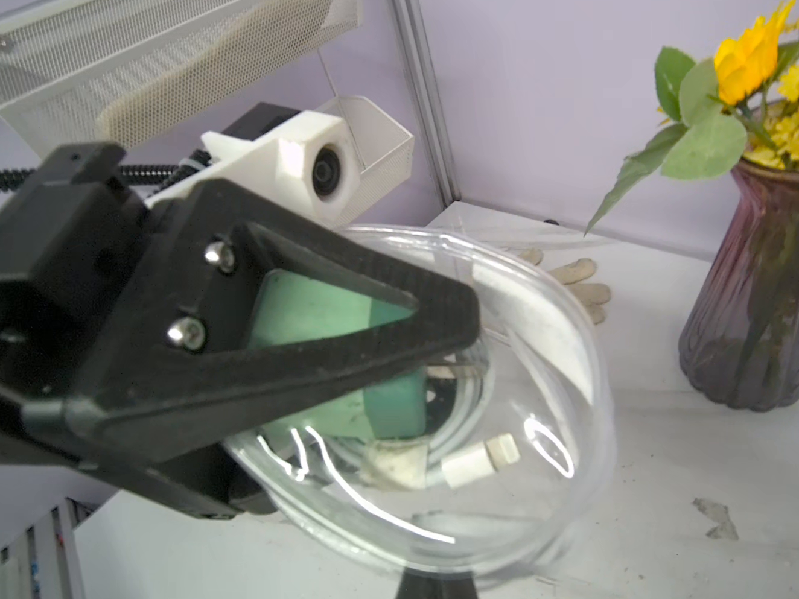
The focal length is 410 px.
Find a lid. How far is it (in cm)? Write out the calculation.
Location: (436, 473)
Edges: (360, 560), (524, 262)
Apparent size = sqrt((524 - 360)^2 + (560 - 262)^2) = 340 px
Actual size ≈ 7.8 cm
Depth = focal length * actual size / apparent size = 410 * 7.8 / 340 = 9.4 cm
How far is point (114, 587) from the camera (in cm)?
42.0
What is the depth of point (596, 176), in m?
0.557
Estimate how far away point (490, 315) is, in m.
0.111
